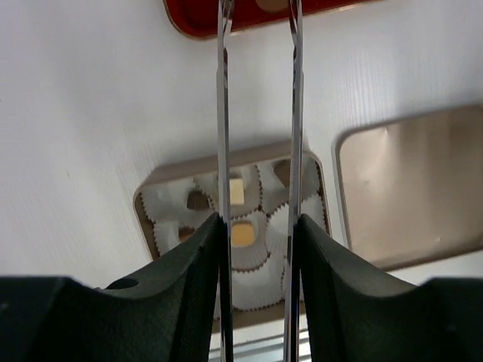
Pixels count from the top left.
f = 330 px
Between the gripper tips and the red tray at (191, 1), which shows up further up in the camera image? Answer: the red tray at (191, 1)
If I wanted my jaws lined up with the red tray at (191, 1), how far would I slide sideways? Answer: left 6.6 cm
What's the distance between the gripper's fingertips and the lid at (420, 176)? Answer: around 29.7 cm
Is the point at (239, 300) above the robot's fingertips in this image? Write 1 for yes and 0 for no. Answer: 0
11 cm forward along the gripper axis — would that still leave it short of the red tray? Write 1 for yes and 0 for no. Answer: 1
